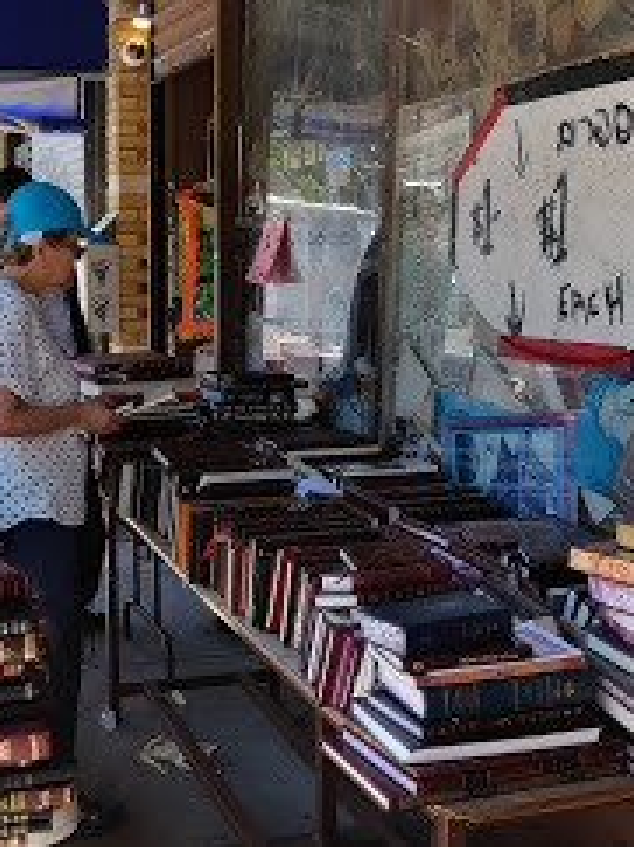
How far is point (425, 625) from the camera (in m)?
2.121
